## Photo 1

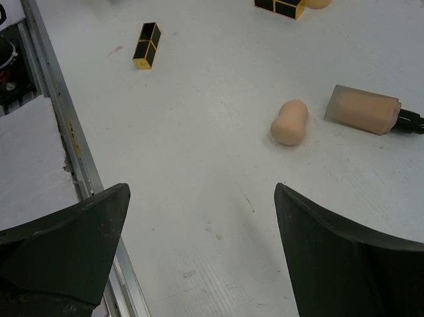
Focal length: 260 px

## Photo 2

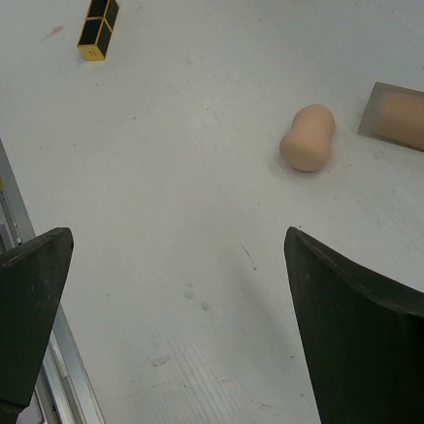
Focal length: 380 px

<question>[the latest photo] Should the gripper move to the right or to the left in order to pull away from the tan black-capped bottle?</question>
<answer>left</answer>
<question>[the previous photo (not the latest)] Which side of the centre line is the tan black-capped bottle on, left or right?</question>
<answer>right</answer>
